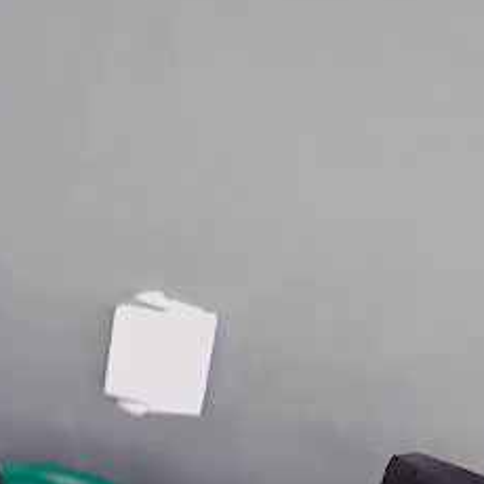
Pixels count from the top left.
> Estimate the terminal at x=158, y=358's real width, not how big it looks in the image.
25 mm
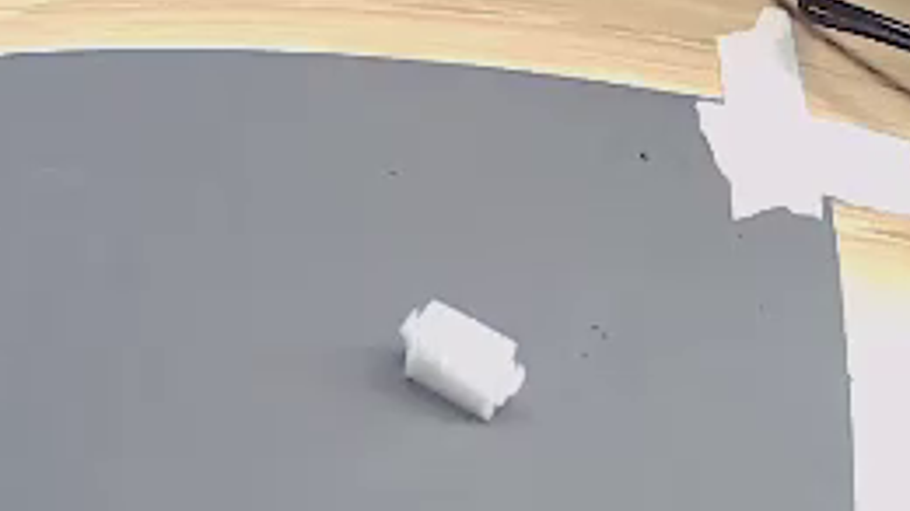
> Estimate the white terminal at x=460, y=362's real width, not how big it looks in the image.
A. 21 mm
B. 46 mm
A
